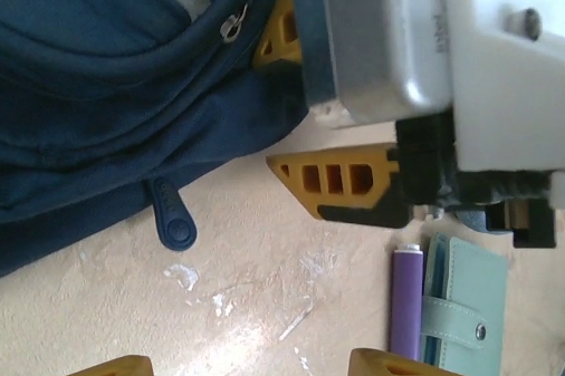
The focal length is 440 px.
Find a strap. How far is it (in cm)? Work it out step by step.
Pixel: (447, 320)
Edges: (448, 340), (459, 304)
Apparent size = √((459 − 448)² + (340 − 304)²) = 38 px
True size ≈ 2.2 cm
Distance from the camera = focal length × true size ÷ apparent size = 440 × 2.2 ÷ 38 = 25.5 cm
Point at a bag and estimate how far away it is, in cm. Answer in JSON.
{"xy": [73, 83], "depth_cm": 11.2}
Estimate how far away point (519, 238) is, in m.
0.12
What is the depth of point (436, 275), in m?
0.26
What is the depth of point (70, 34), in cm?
10.2
